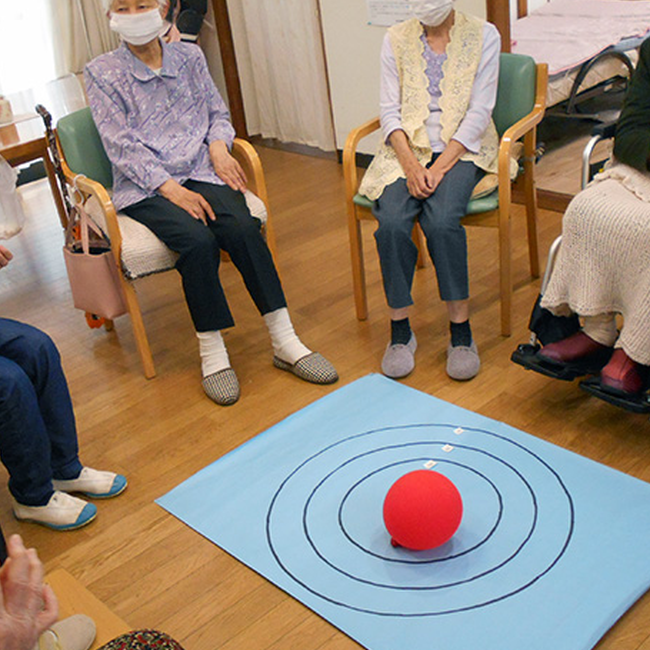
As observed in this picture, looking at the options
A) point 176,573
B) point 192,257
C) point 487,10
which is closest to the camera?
point 176,573

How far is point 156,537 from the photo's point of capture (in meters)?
2.12

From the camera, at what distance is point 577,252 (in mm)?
2220

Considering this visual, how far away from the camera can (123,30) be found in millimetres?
2668

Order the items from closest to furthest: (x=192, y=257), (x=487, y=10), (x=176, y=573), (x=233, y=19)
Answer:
(x=176, y=573), (x=192, y=257), (x=487, y=10), (x=233, y=19)

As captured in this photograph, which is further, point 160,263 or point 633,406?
point 160,263

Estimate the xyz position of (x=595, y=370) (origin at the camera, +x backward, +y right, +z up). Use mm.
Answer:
(-2282, 710, -120)

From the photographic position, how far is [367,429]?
2.40 metres

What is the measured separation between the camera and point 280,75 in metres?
4.93

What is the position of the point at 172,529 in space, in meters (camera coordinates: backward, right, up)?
(-2.14, -0.38, -0.51)

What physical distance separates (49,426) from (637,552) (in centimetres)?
145

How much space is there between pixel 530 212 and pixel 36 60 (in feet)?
12.1

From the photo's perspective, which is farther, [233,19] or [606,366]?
[233,19]

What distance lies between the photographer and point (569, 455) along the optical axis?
2181 mm

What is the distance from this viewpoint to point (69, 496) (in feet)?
7.26

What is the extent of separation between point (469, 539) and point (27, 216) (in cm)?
348

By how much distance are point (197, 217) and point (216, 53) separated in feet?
9.72

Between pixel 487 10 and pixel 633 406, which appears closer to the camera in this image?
pixel 633 406

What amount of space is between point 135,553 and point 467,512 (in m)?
0.81

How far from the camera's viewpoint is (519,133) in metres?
2.67

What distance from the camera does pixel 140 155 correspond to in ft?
8.99

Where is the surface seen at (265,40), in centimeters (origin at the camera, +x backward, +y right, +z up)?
(-496, -34, 163)

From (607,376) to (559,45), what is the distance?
273 centimetres
